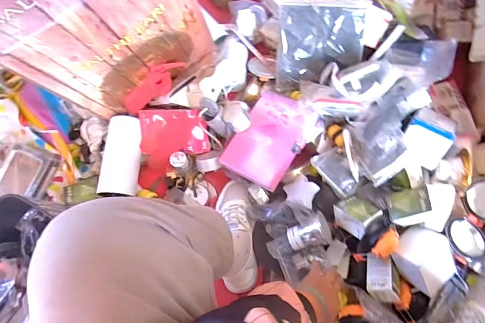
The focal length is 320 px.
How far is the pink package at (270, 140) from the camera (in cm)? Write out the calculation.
Endpoints: (293, 99), (243, 177)
Physical span ≈ 20.6 cm
Apparent span = √((293 − 243)² + (177 − 99)²) = 93 px
Depth = focal length × physical span ÷ apparent span = 320 × 20.6 ÷ 93 = 70.9 cm
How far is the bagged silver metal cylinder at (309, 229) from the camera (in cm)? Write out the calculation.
Endpoints: (290, 245), (328, 223)
Physical span ≈ 8.9 cm
Apparent span = √((328 − 290)² + (245 − 223)²) = 44 px
Depth = focal length × physical span ÷ apparent span = 320 × 8.9 ÷ 44 = 64.7 cm
